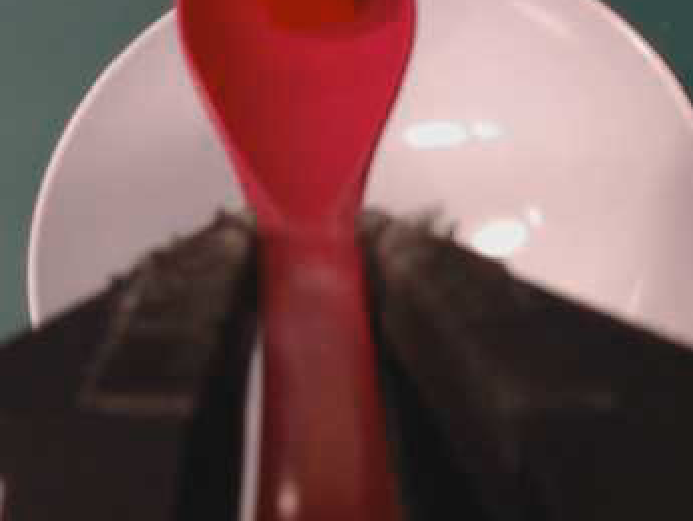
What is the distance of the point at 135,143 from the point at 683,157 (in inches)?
5.13

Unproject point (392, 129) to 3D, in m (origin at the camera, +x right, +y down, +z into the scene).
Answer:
(0.012, -0.035, 0.349)

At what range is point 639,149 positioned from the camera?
307 mm

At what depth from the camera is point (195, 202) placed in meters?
0.336

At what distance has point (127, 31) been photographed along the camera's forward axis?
39.9cm

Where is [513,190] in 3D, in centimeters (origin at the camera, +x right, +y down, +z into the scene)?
(4.3, -1.8, 34.0)

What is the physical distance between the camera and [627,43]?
0.302 m

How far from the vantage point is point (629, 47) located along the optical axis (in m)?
0.302

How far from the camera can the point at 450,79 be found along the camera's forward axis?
341 millimetres

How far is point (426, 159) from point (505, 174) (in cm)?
2.2

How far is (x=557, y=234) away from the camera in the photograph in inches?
13.01

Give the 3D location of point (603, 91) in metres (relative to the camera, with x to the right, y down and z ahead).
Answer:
(0.061, -0.040, 0.314)

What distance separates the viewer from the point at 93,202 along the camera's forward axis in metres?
0.314

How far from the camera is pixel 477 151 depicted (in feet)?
1.132

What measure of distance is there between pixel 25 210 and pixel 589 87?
6.55 inches
